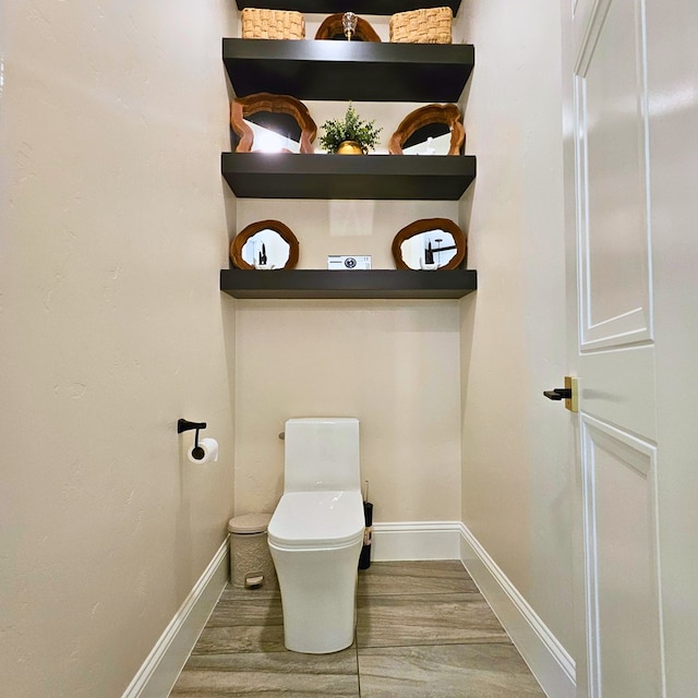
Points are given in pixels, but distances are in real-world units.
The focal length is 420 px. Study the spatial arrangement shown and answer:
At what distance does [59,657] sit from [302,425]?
133cm

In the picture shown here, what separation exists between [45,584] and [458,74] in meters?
2.46

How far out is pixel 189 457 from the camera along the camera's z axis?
1.51m

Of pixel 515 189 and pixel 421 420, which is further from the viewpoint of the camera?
pixel 421 420

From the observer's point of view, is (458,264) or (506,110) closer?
(506,110)

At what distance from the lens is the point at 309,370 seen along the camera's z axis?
2264 mm

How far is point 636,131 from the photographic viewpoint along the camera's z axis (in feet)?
2.24

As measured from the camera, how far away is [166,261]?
1.35 m

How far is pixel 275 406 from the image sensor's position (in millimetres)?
2248

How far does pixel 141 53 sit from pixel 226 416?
143 cm

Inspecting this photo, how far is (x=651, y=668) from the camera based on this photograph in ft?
2.15

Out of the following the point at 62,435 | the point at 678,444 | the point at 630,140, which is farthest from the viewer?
the point at 62,435

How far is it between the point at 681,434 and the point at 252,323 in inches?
77.2

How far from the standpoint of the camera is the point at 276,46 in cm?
197

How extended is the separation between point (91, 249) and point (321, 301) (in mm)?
1382

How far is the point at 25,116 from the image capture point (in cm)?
77

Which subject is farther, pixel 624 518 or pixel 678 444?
pixel 624 518

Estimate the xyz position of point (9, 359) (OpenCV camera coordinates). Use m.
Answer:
(-0.59, 0.02, 0.73)

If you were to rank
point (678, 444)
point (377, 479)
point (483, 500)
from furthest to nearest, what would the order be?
1. point (377, 479)
2. point (483, 500)
3. point (678, 444)

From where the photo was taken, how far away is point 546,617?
1.31m

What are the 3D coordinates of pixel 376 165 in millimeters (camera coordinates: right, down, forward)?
(130, -859, 1971)

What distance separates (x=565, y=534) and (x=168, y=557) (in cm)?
121

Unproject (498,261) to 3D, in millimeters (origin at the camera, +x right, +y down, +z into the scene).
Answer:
(608, -356, 1710)
